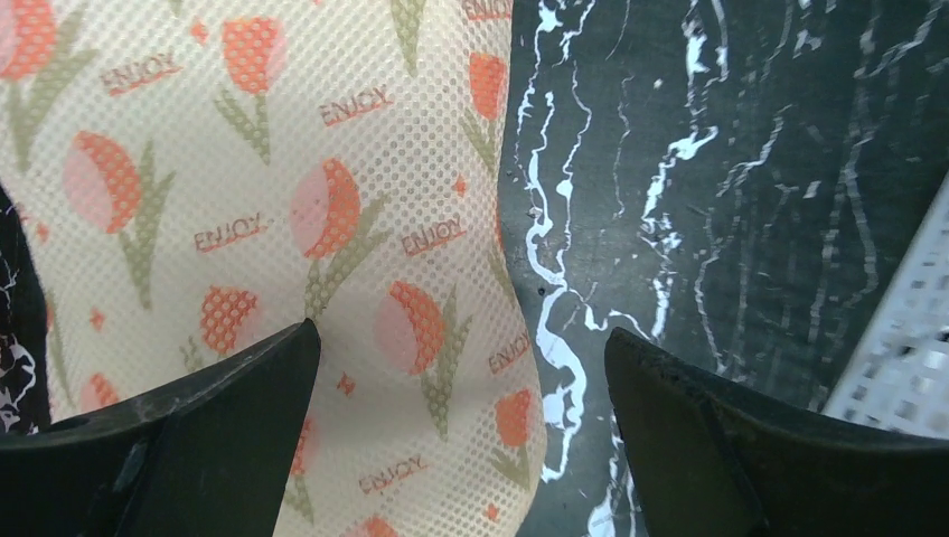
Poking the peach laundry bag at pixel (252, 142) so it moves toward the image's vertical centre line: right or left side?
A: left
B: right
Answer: A: left
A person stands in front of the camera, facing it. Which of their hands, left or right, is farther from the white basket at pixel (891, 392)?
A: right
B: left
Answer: A: right
